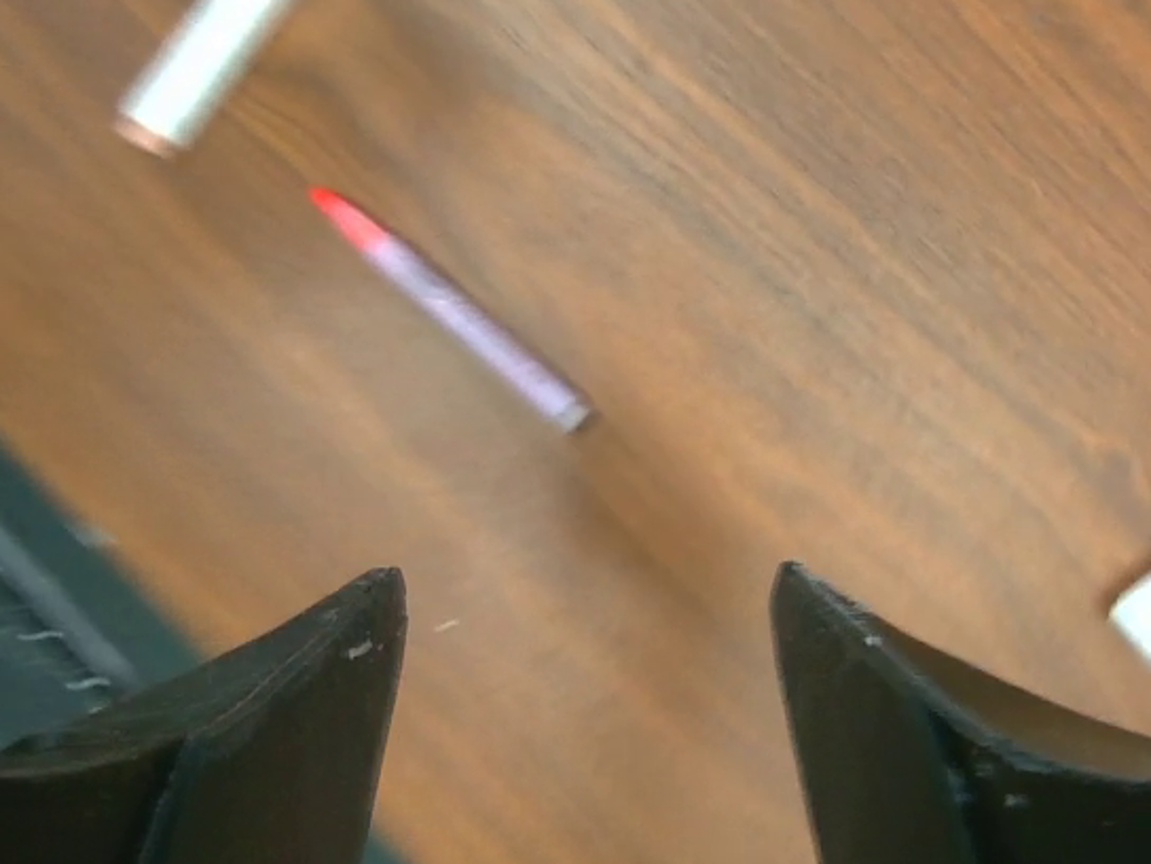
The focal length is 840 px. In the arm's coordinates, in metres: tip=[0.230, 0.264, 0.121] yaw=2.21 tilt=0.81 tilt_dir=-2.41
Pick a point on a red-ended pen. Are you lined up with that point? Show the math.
Red-ended pen: pixel (449, 308)
Going straight down, the gripper lands at: (621, 517)
Error right in the picture ~ -0.051 m
Error up in the picture ~ 0.063 m
Picture right, in the arm's axes = (cos(yaw), sin(yaw)) = (cos(2.21), sin(2.21)) = (-0.597, 0.803)
Picture up, in the arm's axes = (-sin(yaw), cos(yaw)) = (-0.803, -0.597)
Move = error right * picture right + error up * picture up = -0.051 * (-0.597, 0.803) + 0.063 * (-0.803, -0.597) = (-0.020, -0.079) m
Target = tip + move = (0.230, 0.264) + (-0.020, -0.079) = (0.210, 0.185) m
Length of the move = sqrt((-0.020)**2 + (-0.079)**2) = 0.081 m
Lined up (within 0.02 m)? 0.081 >= 0.02, so no
